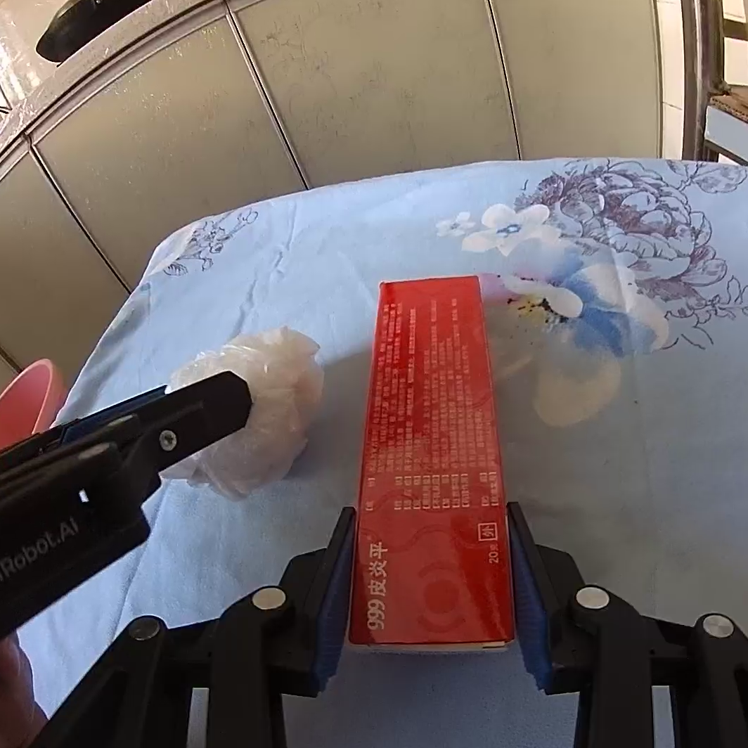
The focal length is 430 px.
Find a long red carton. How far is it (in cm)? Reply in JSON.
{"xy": [434, 545], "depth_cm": 10.5}
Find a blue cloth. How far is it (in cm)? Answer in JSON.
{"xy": [715, 422], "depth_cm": 13.1}
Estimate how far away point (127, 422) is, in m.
0.083
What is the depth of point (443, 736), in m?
0.096
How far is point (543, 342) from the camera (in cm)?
17.1
